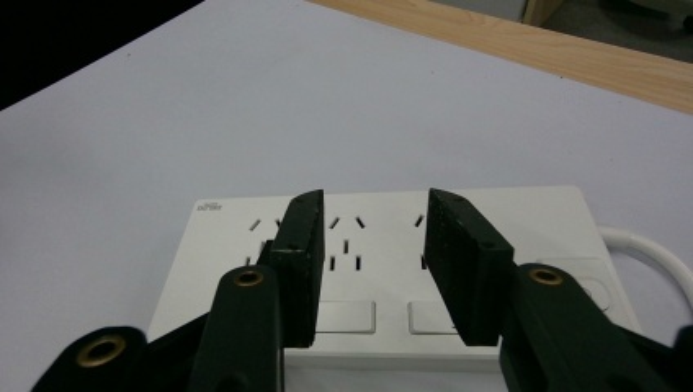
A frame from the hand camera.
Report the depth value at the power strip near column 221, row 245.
18.8 cm.
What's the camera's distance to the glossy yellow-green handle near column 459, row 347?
I don't see a glossy yellow-green handle.
